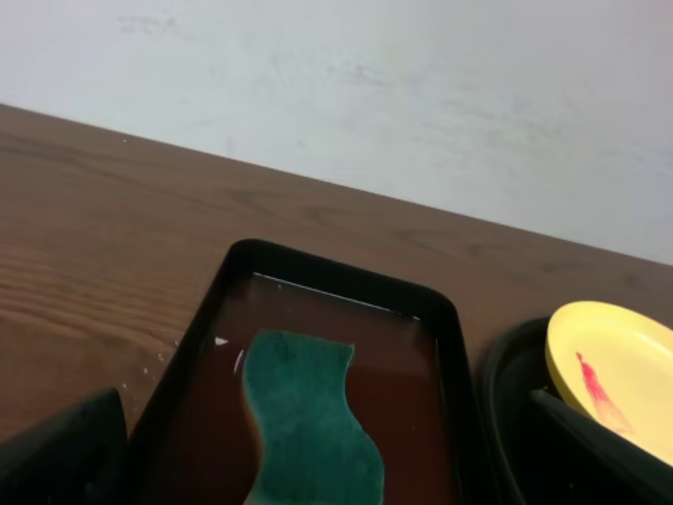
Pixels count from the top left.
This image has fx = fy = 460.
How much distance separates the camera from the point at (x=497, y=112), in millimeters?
569 millimeters.
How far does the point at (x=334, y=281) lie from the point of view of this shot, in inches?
14.9 inches.
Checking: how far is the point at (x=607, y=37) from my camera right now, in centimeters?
52.9 centimeters.
